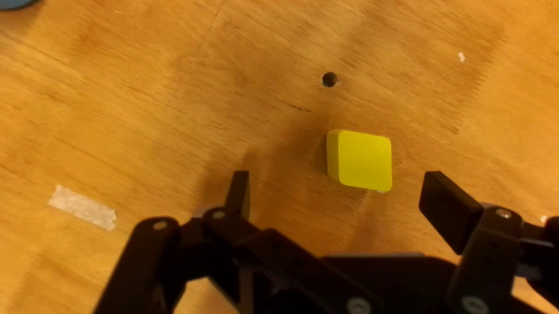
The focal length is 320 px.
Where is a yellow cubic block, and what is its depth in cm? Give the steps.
Position in the image: (358, 151)
Endpoints: (354, 186), (364, 133)
Span in the image = sqrt((364 - 354)^2 + (186 - 133)^2) = 54 px
Physical span: about 2.9 cm
Distance from the camera = focal length * physical span / span in the image = 320 * 2.9 / 54 = 17.2 cm
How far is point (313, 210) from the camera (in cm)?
20.1
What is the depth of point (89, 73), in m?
0.195
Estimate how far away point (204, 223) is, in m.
0.109
